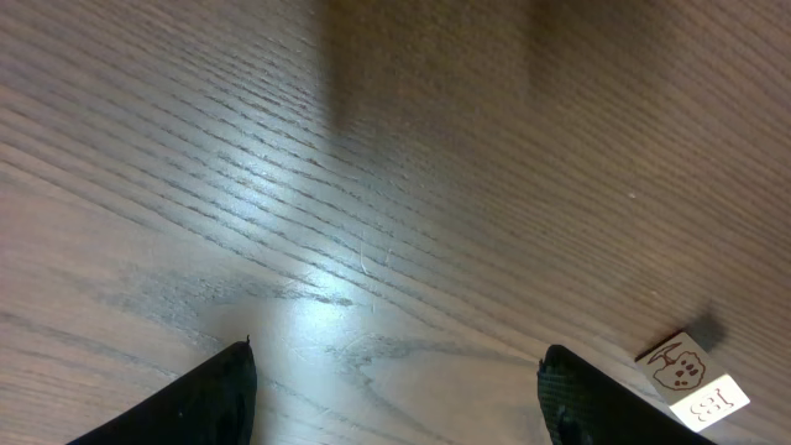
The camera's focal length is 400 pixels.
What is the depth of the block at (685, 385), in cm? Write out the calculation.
True size ≈ 2.9 cm
Endpoints: (666, 401), (715, 363)
Size in the image = sqrt((715 - 666)^2 + (401 - 363)^2) = 62 px
Depth = focal length * true size / size in the image = 400 * 2.9 / 62 = 18.7 cm
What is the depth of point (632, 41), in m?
0.145
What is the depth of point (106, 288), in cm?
17.3
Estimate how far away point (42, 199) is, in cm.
15.4
